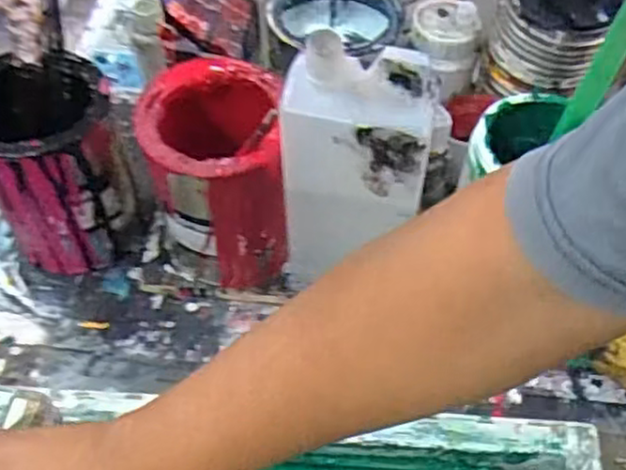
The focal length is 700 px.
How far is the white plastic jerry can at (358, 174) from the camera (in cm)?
48.6
